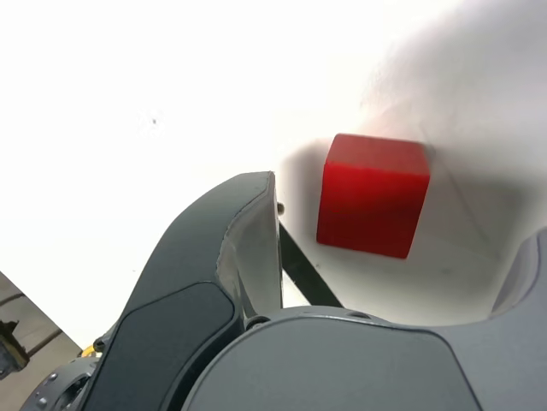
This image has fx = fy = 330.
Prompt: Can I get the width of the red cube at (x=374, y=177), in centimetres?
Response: about 3.9 cm

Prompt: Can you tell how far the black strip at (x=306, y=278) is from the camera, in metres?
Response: about 0.216 m

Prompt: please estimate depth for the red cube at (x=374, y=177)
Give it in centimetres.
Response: about 12.9 cm

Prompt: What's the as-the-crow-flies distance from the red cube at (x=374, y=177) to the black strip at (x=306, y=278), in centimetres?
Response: about 10.6 cm

